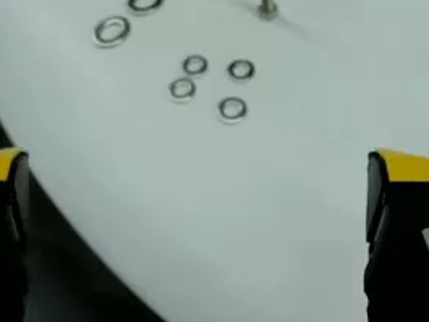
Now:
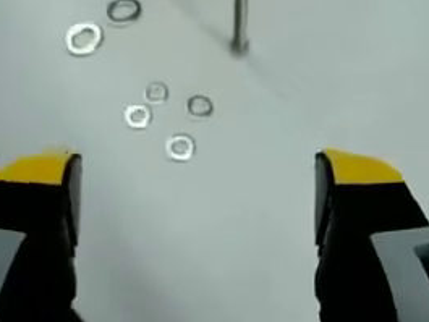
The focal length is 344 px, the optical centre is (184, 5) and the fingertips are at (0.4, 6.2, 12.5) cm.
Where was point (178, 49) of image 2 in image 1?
[208, 23]
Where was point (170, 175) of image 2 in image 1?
[223, 138]
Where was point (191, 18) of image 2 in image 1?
out of view
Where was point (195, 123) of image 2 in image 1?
[240, 86]
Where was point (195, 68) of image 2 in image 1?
[228, 37]
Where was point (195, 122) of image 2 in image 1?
[240, 84]
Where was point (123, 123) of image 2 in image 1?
[166, 98]
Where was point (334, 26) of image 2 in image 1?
out of view
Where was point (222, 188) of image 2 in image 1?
[281, 140]
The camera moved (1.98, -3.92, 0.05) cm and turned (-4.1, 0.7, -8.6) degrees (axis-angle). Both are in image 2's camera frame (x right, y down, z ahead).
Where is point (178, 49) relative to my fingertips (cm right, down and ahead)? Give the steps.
In image 1: (208, 23)
Lens distortion: small
Corrected for the turn = (208, 23) rotated by (4.1, -0.7, 8.6) degrees = (203, 2)
Shift in y = 2 - 49 = -47 px
Pixels from centre = 2 - 5 = -3 px
Depth = (focal length * move down - pixels from centre * move ahead) / shift = (344 * (-3.92) - (-3) * 0.05) / (-47) = (-1348.48 - (-0.15)) / (-47) = -1348.33 / (-47) = 28.7 cm
Right of the camera = (x - centre x) * depth / focal length = (178 - 184) * 28.7 / 344 = -0.5 cm
Down from the camera = (y - centre y) * depth / focal length = (49 - 5) * 28.7 / 344 = 3.7 cm
Offset = (right, down, depth) - fingertips = (-0.5, 3.7, 28.7) - (0.4, 6.2, 12.5) = (-0.9, -2.5, 16.2) cm
Between the fingers? no
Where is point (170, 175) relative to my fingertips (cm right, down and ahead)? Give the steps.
In image 1: (223, 138)
Lens distortion: too large to triangulate
Depth ≈ 20.2 cm
Right of the camera ≈ -0.9 cm
Down from the camera ≈ 11.0 cm
Offset = (right, down, depth) - fingertips = (-0.9, 11.0, 20.2) - (0.4, 6.2, 12.5) = (-1.3, 4.8, 7.7) cm
Between the fingers? no
